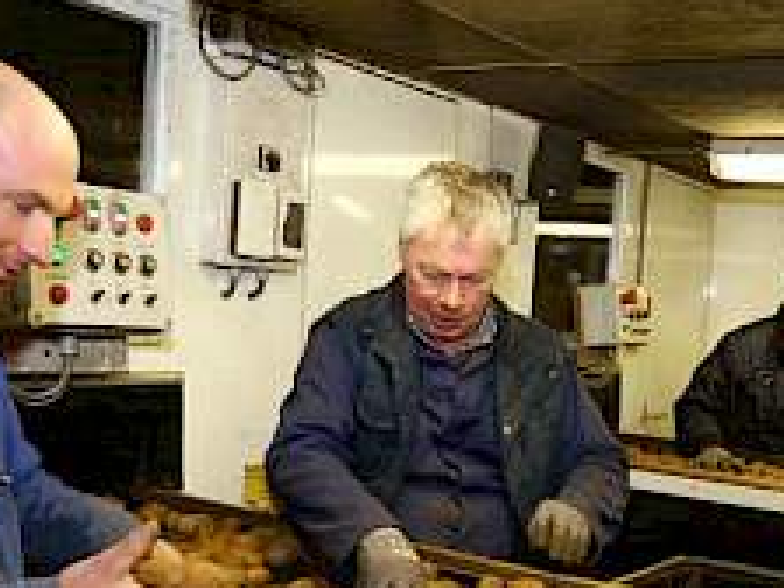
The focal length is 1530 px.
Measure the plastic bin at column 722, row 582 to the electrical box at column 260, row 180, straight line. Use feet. 4.1
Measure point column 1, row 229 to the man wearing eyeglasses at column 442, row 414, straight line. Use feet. 2.8
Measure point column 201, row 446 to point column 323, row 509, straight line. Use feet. 2.9
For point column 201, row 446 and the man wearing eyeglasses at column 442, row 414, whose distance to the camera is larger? point column 201, row 446
